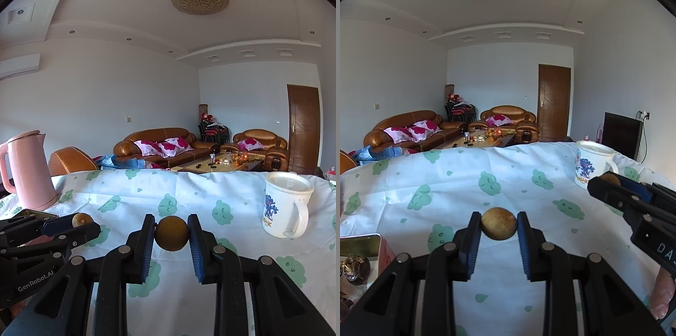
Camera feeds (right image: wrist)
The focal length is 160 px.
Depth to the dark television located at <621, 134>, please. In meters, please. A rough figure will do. 1.31 m
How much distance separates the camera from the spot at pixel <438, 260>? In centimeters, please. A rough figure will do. 6 cm
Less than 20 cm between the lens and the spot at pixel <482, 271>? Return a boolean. True
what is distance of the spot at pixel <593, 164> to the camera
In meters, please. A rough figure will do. 0.30 m
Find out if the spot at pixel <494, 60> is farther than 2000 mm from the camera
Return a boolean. True
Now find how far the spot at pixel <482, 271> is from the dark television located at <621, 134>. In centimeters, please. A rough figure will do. 174 cm
